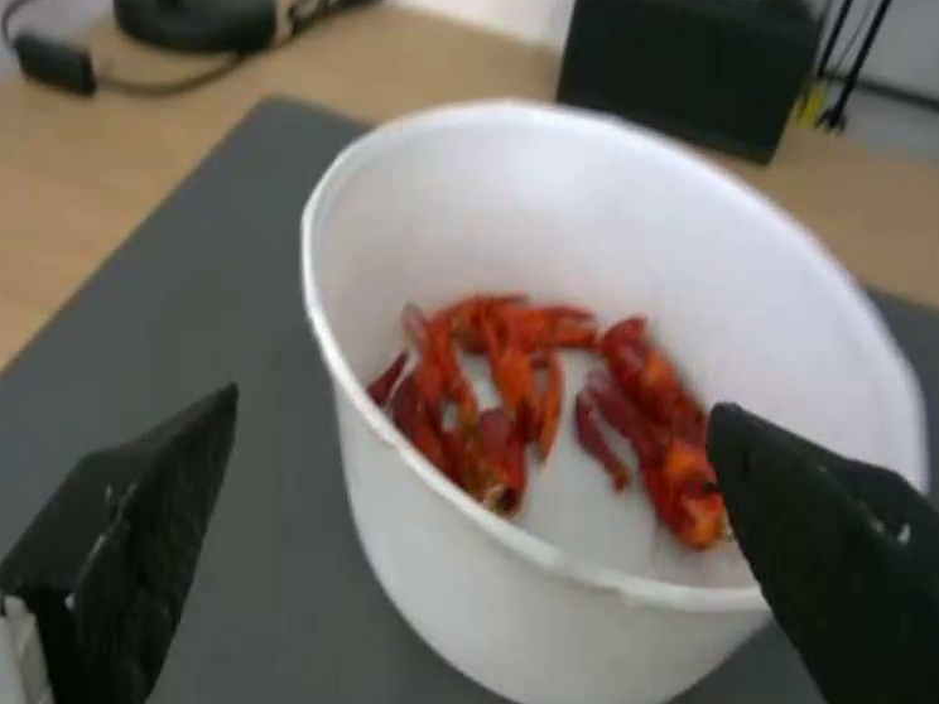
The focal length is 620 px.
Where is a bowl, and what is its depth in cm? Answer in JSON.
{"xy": [568, 606], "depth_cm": 18.1}
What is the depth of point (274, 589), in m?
0.263
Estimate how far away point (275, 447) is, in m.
0.305
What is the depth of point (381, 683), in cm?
24.7
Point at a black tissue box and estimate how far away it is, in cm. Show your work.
Pixel: (685, 57)
Edge pixels: (574, 12), (806, 80)
Size in pixels = sqrt((806 - 574)^2 + (80 - 12)^2) = 242 px
Physical size ≈ 20.1 cm
Distance from the camera = focal length * physical size / size in pixels = 620 * 20.1 / 242 = 51.5 cm
